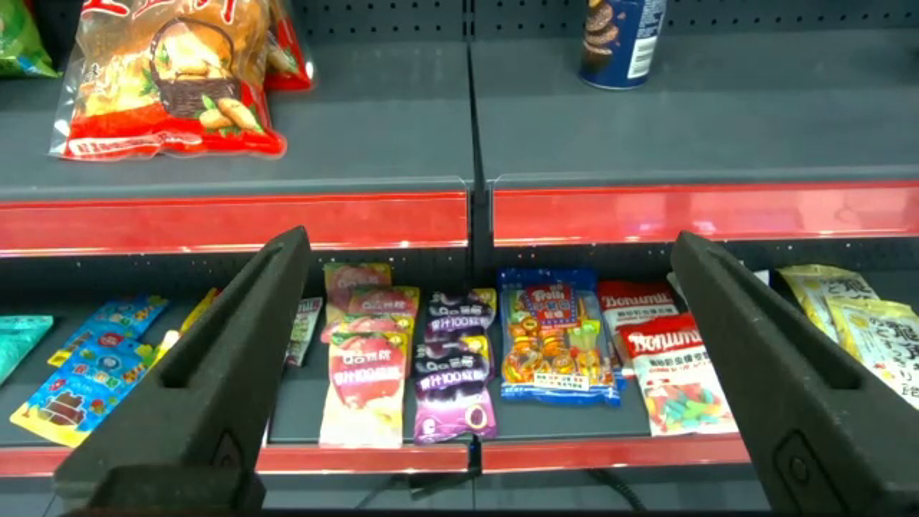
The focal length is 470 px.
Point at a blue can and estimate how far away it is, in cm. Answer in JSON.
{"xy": [621, 55], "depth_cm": 40.5}
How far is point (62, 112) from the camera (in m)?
0.41
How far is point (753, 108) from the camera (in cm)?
39.1
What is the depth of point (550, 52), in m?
0.49
